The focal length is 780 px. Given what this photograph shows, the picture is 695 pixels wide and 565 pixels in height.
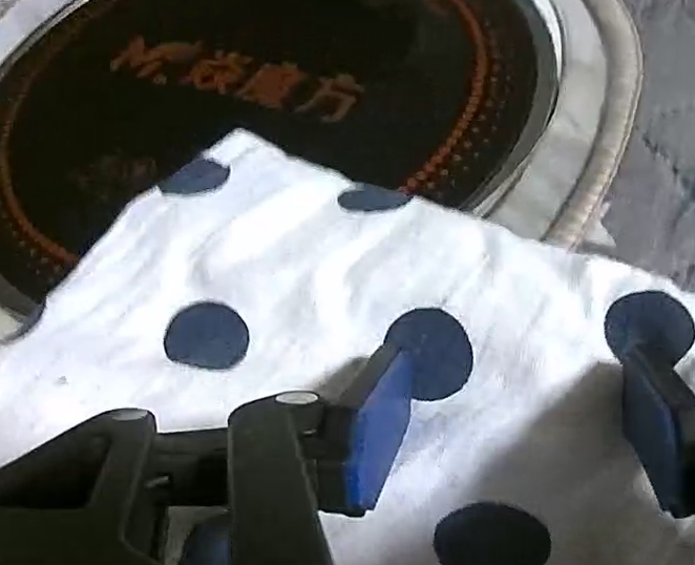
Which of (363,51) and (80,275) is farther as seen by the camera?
(363,51)

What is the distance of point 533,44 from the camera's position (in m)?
0.269

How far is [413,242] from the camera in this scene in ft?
0.624

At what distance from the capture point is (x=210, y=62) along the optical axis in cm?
29.4

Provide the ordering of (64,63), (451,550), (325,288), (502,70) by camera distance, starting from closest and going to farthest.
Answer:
(451,550) < (325,288) < (502,70) < (64,63)

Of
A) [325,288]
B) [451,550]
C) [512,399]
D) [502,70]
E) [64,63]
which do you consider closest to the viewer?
[451,550]

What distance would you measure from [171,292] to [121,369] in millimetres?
25

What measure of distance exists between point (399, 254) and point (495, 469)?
0.063 metres

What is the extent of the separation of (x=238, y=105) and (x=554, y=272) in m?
0.145

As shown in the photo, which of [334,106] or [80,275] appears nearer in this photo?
[80,275]

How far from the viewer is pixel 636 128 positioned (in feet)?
0.754

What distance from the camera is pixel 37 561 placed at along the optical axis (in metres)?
0.064

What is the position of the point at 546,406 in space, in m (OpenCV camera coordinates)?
(0.040, 0.026, 0.155)

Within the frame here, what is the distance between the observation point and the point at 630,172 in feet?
0.720

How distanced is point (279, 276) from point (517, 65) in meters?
0.131

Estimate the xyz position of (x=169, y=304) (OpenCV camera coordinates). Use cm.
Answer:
(-4.2, 0.6, 18.3)

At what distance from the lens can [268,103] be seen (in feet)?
0.890

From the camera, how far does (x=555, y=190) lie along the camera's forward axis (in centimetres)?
22.3

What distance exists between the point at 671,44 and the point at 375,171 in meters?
0.118

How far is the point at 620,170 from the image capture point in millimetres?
220

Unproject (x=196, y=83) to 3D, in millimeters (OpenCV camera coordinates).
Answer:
(-59, -73, 286)

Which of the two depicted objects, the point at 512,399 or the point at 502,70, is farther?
the point at 502,70

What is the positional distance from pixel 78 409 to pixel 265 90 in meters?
0.153
